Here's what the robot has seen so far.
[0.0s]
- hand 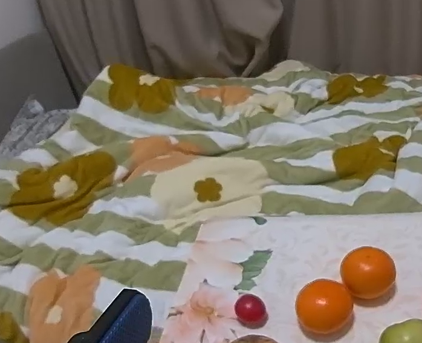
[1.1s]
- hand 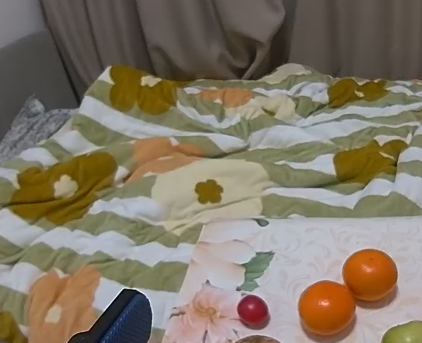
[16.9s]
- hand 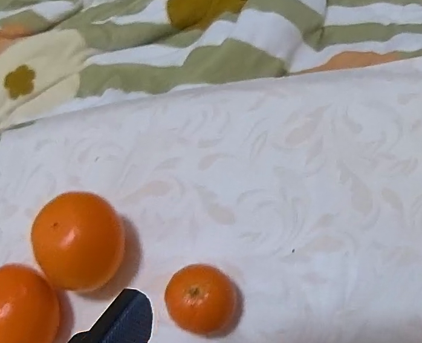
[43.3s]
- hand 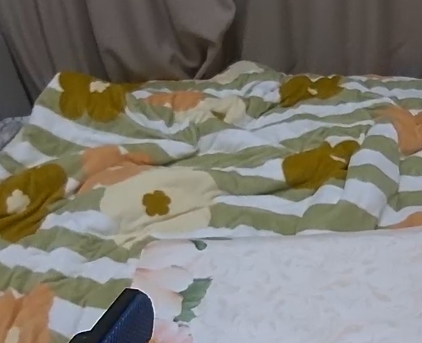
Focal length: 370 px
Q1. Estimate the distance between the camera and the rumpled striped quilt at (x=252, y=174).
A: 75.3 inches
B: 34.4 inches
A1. B

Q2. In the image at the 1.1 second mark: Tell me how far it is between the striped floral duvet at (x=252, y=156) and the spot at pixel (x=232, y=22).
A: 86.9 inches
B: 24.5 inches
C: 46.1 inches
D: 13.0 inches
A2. B

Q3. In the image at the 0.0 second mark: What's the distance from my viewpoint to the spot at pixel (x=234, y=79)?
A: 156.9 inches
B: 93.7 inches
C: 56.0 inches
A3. C

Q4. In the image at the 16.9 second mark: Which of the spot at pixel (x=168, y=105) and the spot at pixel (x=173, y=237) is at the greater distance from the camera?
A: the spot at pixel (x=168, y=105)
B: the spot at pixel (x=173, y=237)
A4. A

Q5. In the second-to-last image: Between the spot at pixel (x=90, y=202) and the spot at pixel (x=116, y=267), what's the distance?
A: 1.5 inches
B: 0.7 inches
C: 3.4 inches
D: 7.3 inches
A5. A

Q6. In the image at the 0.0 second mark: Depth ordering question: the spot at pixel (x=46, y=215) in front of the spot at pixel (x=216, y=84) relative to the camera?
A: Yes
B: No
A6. A

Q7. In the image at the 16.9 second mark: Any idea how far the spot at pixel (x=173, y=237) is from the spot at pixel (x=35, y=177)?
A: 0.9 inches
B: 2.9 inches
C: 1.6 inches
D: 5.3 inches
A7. D

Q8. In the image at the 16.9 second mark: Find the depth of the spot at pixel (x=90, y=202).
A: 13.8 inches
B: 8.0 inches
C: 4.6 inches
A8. B

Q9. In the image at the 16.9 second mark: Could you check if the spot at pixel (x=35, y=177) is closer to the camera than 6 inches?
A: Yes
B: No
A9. B

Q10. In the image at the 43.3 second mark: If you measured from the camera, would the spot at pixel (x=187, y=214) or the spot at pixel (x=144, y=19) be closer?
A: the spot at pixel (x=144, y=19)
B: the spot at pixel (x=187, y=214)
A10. B

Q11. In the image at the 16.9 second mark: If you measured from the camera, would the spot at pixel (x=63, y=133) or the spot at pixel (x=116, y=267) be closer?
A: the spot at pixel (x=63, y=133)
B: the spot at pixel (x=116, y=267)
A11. B

